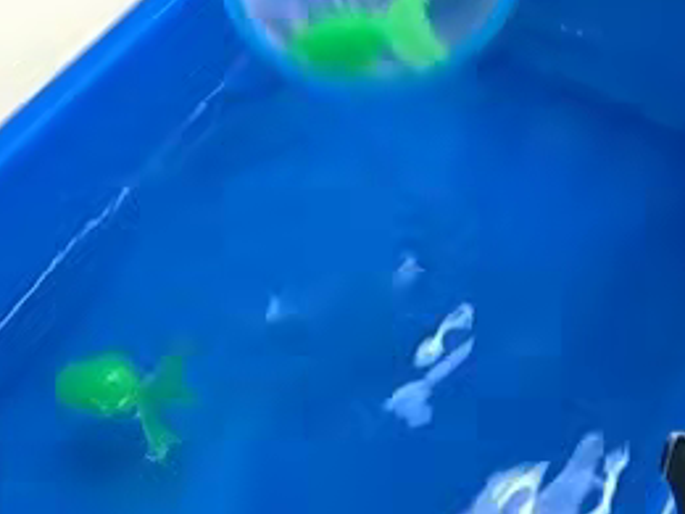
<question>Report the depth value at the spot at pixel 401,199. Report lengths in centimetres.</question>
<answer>31.4 cm.</answer>
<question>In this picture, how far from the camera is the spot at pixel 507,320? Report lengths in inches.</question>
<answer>11.4 in.</answer>
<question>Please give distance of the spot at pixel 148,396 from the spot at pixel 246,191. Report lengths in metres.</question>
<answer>0.075 m.</answer>
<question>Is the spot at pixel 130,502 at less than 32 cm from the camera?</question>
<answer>Yes.</answer>
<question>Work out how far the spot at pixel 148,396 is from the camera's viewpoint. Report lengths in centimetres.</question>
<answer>26.4 cm.</answer>
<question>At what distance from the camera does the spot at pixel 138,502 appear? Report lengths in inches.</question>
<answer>9.7 in.</answer>
